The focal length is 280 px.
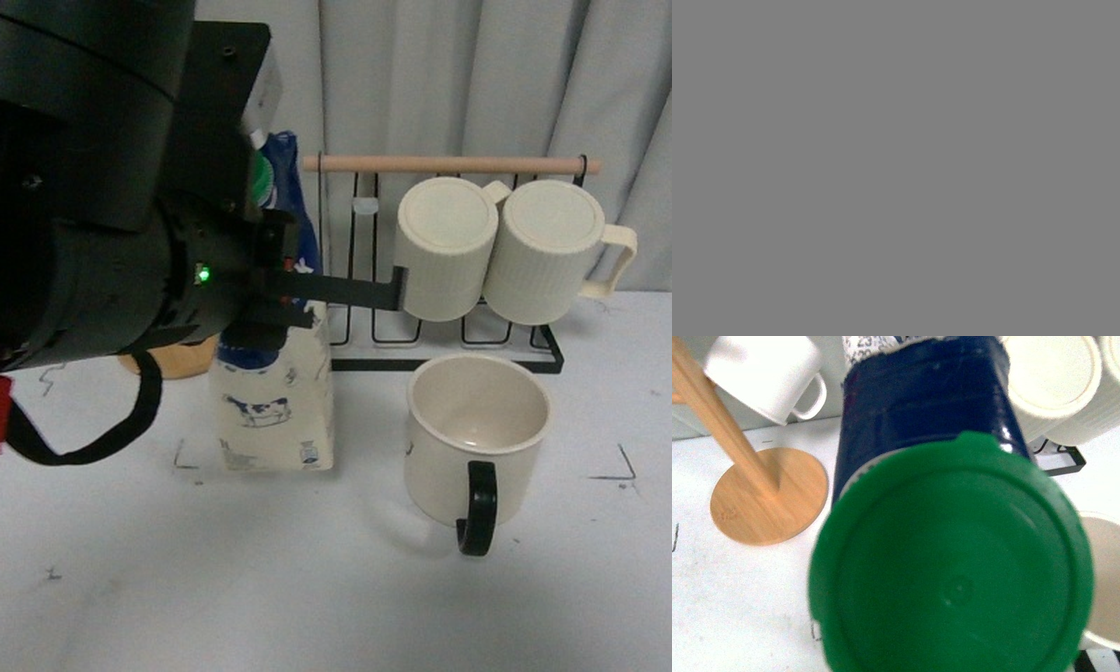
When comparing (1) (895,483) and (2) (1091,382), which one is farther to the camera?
(2) (1091,382)

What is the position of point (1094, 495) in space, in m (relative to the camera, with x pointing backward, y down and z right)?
(-0.321, -0.009, 0.229)

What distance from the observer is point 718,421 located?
215 millimetres

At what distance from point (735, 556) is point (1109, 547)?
0.342 m

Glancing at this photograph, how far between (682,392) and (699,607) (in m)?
0.190

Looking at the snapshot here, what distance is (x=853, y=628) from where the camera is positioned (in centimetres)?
6.2

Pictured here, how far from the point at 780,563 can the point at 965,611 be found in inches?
10.11

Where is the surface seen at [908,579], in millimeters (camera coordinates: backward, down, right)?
(-64, 17, 3)

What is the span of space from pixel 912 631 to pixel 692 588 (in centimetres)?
29.3

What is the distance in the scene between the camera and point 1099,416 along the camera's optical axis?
0.228 m

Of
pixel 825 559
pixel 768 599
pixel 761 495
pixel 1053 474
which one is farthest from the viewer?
pixel 1053 474

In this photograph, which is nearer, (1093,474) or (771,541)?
(771,541)

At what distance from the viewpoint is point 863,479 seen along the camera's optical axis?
0.200 ft

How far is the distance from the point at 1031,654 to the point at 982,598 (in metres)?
0.016

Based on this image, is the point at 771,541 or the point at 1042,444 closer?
the point at 771,541

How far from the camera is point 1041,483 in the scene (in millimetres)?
61

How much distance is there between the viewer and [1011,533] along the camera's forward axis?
0.064 m

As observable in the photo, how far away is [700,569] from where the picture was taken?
0.278 m

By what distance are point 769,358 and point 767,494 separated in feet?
0.475

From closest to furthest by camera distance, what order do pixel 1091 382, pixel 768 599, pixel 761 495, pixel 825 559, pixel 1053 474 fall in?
pixel 825 559
pixel 1091 382
pixel 768 599
pixel 761 495
pixel 1053 474

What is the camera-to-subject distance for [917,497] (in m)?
0.063

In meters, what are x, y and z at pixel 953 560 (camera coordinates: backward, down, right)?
(-0.064, 0.013, 0.013)

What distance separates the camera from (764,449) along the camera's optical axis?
33.9 centimetres
